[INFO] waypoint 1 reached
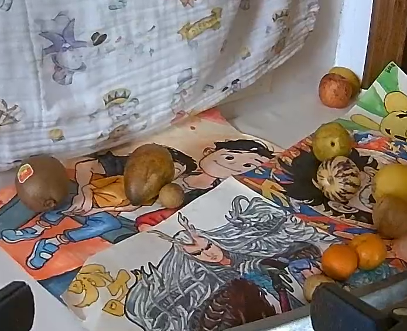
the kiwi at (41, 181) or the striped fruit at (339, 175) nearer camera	the kiwi
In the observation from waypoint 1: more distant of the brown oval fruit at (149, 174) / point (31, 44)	the brown oval fruit at (149, 174)
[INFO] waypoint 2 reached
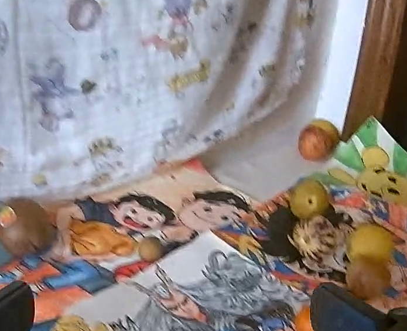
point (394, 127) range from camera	90.6 cm
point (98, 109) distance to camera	45.6 cm
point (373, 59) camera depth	78.4 cm
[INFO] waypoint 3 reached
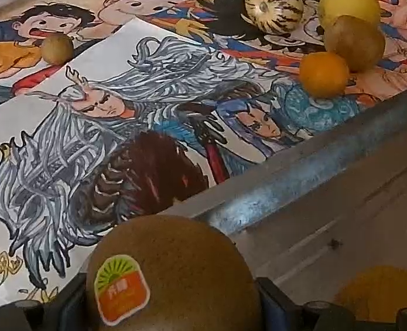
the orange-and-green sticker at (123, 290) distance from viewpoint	11.6 cm
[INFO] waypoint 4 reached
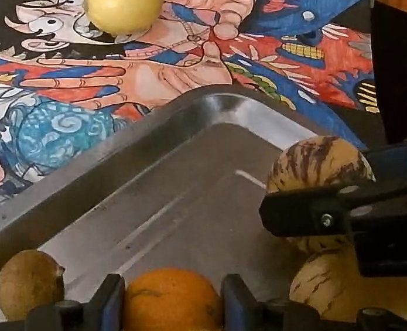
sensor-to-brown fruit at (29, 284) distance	14.2 cm
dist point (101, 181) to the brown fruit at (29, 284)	7.0 cm
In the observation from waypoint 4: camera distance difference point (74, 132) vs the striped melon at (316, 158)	6.4 cm
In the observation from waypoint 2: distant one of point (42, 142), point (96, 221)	point (96, 221)
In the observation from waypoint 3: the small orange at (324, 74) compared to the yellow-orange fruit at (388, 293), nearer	the yellow-orange fruit
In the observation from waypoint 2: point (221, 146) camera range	70.3 cm
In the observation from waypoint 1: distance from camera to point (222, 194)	47.3 cm
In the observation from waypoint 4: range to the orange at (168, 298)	13.8 cm
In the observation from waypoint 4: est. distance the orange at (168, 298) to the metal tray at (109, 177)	8.4 cm
